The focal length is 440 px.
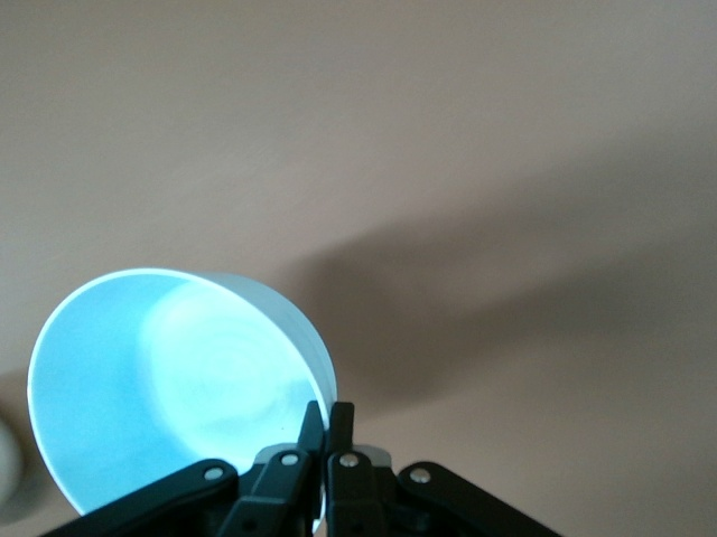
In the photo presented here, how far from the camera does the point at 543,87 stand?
0.830ft

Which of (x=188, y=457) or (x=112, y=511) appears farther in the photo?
(x=188, y=457)

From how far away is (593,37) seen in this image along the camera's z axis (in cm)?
24.5

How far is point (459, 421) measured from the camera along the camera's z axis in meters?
0.298

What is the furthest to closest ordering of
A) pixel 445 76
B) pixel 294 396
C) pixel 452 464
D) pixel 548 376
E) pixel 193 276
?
pixel 452 464 > pixel 548 376 > pixel 445 76 > pixel 294 396 > pixel 193 276

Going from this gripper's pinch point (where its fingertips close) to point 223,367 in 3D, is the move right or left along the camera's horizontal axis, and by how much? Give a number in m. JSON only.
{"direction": "left", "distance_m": 0.052}

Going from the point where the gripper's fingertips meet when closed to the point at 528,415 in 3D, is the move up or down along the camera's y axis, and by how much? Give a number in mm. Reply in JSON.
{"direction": "down", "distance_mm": 38}

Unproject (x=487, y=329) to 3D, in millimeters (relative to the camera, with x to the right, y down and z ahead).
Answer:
(83, 39, 283)

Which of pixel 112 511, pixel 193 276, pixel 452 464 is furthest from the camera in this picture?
pixel 452 464

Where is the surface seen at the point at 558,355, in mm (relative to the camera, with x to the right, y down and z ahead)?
(128, 55, 279)

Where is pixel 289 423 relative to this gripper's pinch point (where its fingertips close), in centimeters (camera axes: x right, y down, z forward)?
(-2.2, 1.0, 3.3)

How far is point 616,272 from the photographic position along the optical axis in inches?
10.41

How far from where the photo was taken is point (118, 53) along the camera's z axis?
281mm

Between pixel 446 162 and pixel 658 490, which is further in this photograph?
pixel 658 490

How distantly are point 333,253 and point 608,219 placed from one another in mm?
171

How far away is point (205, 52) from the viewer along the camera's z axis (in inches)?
10.79

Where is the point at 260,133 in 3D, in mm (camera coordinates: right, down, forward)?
(-65, -88, 279)

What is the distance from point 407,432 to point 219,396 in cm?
15.3

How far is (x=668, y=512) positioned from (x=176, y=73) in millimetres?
439

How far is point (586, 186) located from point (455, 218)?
0.079 m

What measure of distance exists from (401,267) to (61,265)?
24.8cm

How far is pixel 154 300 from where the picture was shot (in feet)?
0.609

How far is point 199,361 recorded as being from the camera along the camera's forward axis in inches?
7.82

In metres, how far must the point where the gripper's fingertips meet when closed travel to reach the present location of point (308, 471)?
0.050

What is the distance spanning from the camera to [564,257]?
268 millimetres

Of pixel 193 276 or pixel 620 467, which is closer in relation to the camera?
pixel 193 276

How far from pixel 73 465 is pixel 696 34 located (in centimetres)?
36.8
